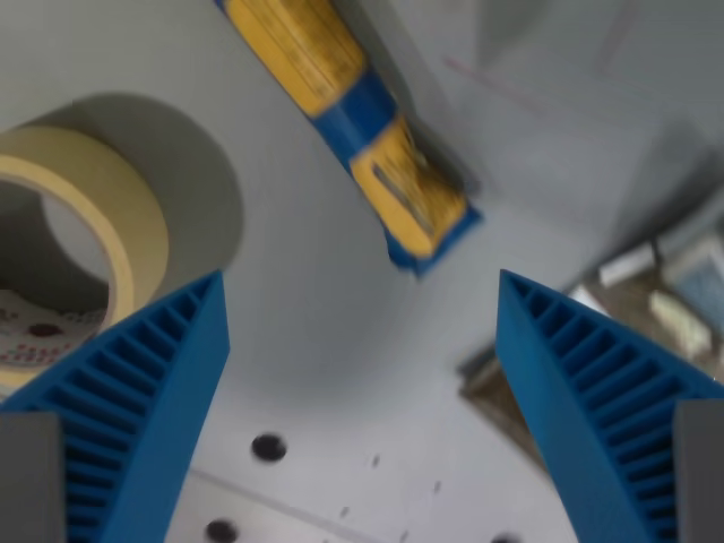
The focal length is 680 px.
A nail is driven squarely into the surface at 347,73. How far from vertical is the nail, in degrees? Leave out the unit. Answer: 30
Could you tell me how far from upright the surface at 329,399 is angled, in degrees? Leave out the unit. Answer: 90
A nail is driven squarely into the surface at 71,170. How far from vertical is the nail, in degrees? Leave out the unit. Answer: 89
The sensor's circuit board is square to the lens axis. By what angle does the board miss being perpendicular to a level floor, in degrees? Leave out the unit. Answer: 68
